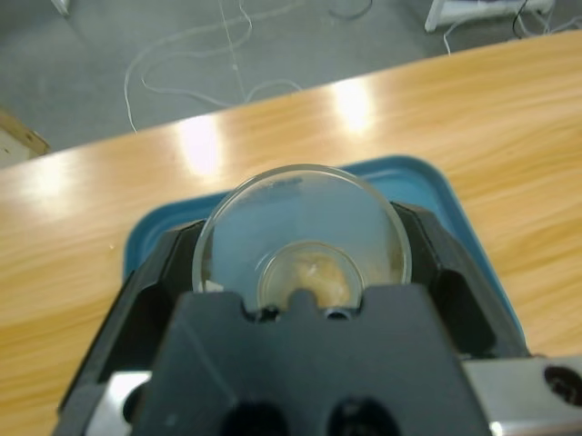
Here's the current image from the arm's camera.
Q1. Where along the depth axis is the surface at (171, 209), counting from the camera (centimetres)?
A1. 20.9 cm.

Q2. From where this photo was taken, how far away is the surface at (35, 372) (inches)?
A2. 7.0 in.

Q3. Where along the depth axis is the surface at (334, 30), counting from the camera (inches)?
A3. 56.9 in.

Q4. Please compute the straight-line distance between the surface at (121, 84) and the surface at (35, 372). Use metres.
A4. 1.715 m.

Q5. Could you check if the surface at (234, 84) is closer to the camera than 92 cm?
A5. No.

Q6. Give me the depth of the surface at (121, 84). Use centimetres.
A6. 142.4 cm.

